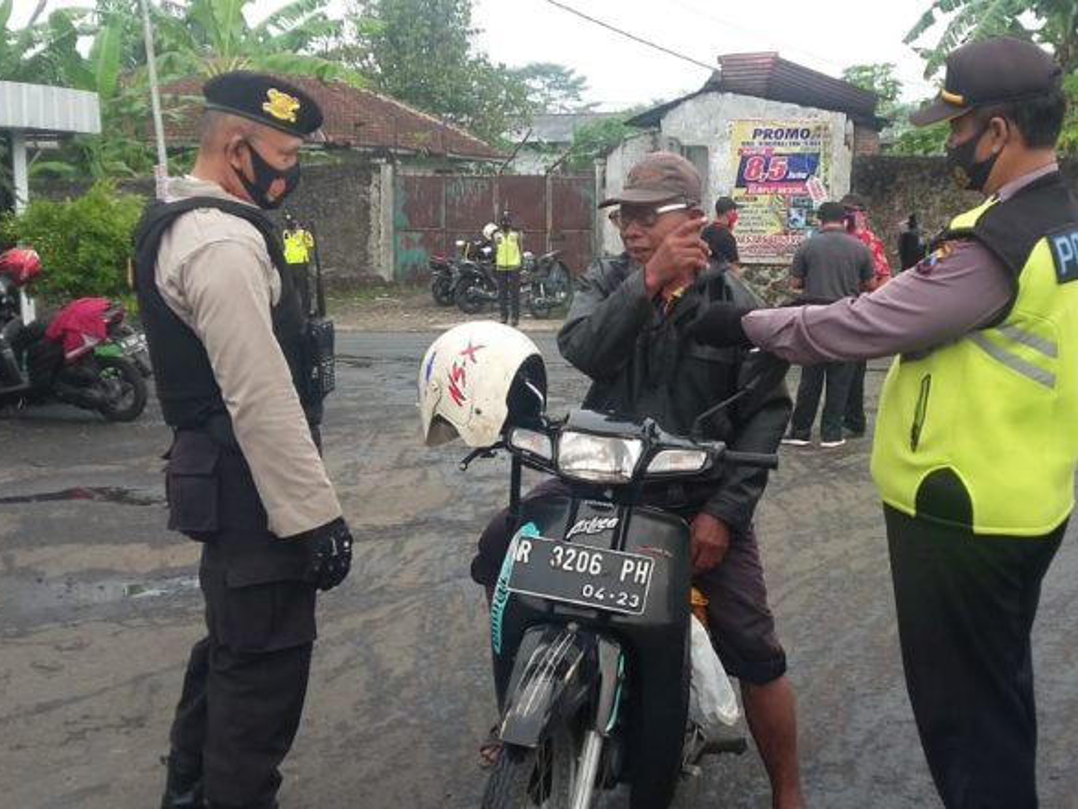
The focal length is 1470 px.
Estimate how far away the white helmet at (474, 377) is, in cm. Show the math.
Edges: (417, 384), (547, 384)
Physical size ≈ 30.6 cm
Size in pixels = 547 - 417 = 130 px
Distance from the camera = focal length × physical size / size in pixels = 1470 × 30.6 / 130 = 346.0 cm
